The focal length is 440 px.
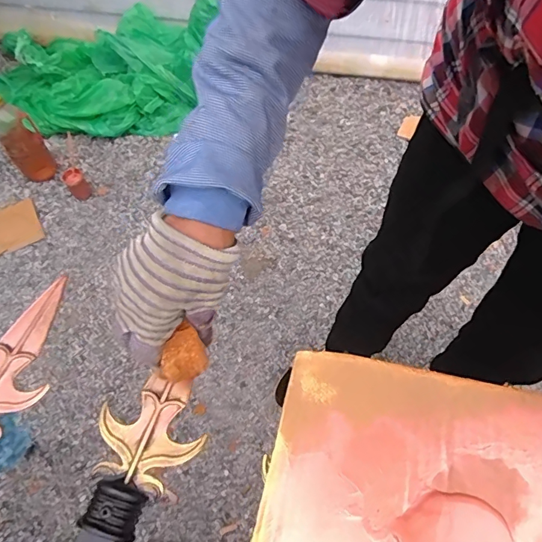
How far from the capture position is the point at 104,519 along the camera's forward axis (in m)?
0.301

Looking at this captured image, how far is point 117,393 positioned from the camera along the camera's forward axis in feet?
3.248

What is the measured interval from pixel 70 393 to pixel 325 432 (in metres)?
0.883

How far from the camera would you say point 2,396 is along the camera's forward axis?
14.11 inches

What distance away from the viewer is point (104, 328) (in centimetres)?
105.9

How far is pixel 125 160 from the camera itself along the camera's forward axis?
1.315 meters

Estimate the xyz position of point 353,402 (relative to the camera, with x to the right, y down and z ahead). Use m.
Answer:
(0.050, 0.078, 0.263)

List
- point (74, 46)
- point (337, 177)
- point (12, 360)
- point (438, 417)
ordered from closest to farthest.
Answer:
point (438, 417), point (12, 360), point (337, 177), point (74, 46)

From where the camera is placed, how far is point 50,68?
1.360m

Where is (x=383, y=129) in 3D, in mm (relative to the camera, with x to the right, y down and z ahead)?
(365, -460, 1381)

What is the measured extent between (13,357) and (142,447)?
0.135m

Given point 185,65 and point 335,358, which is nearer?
point 335,358

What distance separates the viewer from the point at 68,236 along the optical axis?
1.171 m

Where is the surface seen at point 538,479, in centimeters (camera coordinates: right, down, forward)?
(14.6, 11.3, 23.5)

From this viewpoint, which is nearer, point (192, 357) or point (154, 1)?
point (192, 357)

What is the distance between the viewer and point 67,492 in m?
0.898

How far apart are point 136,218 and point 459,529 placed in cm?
112.5

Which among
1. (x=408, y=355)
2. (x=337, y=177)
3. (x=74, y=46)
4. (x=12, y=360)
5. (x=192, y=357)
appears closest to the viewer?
(x=192, y=357)

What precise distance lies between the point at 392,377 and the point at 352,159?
113.1 cm

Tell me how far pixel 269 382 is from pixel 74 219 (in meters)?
0.687

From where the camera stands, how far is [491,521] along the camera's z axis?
22.8 centimetres

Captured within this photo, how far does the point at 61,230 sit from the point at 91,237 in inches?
3.32

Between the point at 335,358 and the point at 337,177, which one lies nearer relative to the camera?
the point at 335,358
